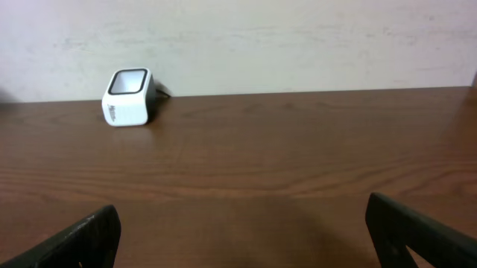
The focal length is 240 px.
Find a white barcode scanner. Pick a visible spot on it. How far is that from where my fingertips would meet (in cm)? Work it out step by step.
Where the fingertips would meet: at (235, 221), depth ≈ 9.5 cm
White barcode scanner: at (128, 103), depth ≈ 47.0 cm
Ahead = object depth - fingertip depth = 47.0 - 9.5 = 37.5 cm
Right of the fingertips ≈ -21.0 cm
Down from the fingertips ≈ -9.2 cm
Distance = √(ahead² + right² + down²) = √(37.5² + (-21.0)² + (-9.2)²) = 44.0 cm
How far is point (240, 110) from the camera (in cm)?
53.0
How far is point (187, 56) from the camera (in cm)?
56.4
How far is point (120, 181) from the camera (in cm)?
35.5
